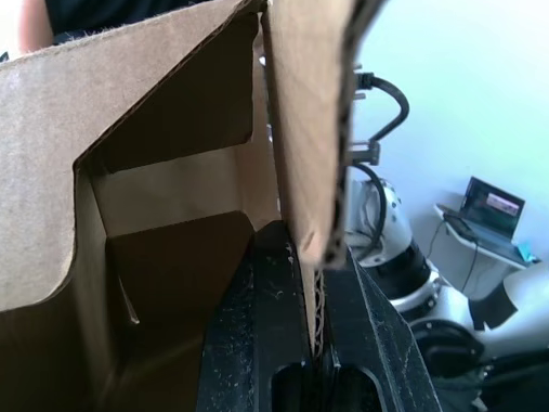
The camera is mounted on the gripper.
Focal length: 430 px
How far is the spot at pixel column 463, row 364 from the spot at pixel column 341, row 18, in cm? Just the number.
38.6
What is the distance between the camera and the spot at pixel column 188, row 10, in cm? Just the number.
6.4
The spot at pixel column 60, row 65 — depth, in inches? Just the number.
2.5
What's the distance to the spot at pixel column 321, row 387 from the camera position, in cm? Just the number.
6.4
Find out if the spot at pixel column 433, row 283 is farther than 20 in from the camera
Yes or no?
no
